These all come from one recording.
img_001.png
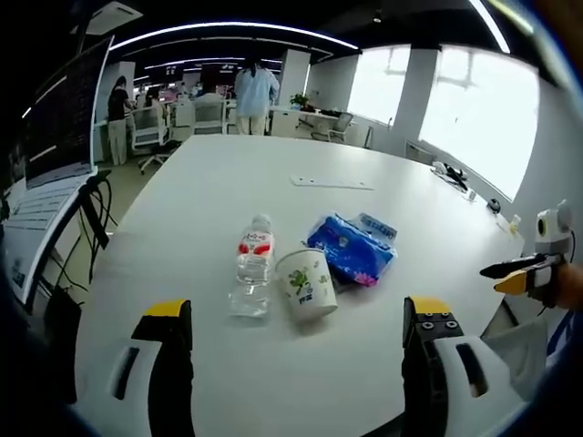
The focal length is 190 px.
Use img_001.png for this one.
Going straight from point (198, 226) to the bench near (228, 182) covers 198 mm.
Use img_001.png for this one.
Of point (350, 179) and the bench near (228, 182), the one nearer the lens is the bench near (228, 182).
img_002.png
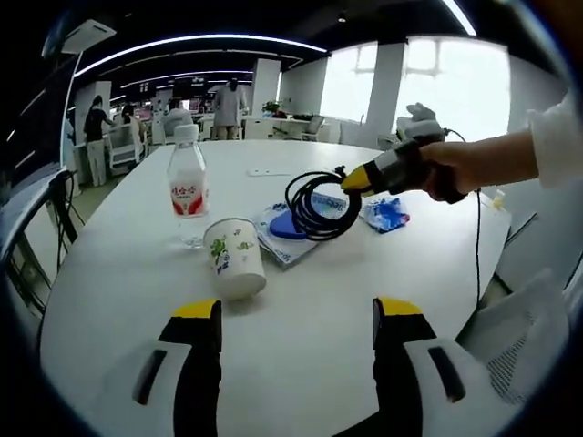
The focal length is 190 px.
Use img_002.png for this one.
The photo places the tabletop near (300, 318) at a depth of 195 mm.
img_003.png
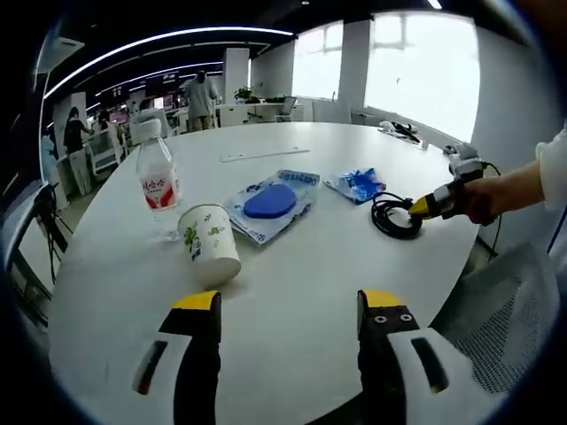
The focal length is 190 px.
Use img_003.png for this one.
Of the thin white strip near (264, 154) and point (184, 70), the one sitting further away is point (184, 70).
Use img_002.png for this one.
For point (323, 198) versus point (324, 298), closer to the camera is point (324, 298).
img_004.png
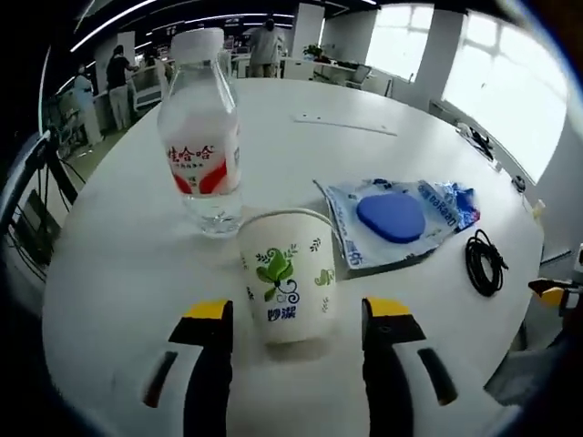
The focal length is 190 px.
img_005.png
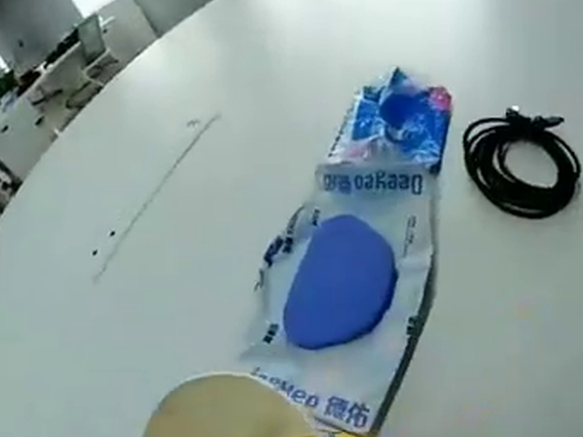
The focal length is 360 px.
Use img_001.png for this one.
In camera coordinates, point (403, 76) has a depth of 2473 mm.
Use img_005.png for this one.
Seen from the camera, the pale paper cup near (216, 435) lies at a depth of 105 mm.
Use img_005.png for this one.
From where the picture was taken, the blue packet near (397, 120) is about 344 mm away.
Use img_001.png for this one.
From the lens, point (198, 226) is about 345 mm away.
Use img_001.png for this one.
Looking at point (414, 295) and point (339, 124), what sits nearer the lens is point (414, 295).
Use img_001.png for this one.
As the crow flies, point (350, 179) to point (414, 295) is 475 mm.
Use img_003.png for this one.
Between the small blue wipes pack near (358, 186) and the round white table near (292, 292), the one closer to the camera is the round white table.
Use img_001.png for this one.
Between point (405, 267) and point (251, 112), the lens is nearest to point (405, 267).
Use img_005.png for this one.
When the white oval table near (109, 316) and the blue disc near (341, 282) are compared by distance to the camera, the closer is the blue disc.
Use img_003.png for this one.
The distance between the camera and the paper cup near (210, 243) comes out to 180 mm.
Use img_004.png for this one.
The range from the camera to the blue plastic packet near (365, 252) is 181 mm.
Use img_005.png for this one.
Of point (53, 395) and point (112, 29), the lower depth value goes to point (53, 395).
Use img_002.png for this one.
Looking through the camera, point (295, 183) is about 524 mm away.
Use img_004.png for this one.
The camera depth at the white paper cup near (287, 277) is 105 mm.
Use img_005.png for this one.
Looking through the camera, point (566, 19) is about 430 mm away.
